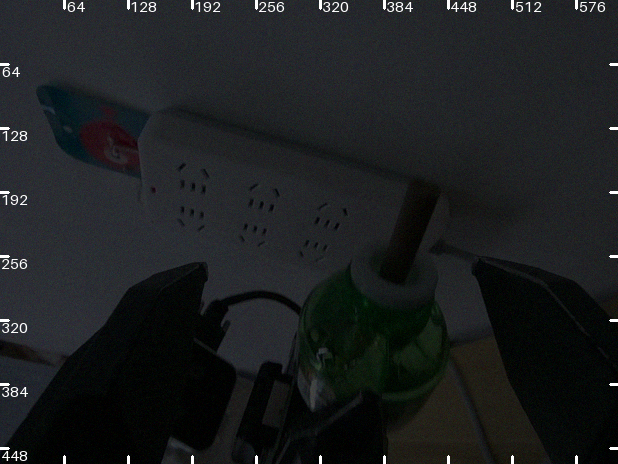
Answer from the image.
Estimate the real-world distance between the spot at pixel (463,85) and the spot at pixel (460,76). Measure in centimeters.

approximately 0.5 cm

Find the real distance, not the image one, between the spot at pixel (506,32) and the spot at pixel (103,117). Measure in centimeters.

approximately 22.7 cm

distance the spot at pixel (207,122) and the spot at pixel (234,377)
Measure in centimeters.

approximately 14.2 cm

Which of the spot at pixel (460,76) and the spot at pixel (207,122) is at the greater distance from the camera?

the spot at pixel (207,122)

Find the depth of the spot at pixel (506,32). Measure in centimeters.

approximately 16.2 cm

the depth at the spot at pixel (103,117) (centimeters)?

approximately 24.2 cm

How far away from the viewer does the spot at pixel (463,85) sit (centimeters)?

approximately 18.7 cm

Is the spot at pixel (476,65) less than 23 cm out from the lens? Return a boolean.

true

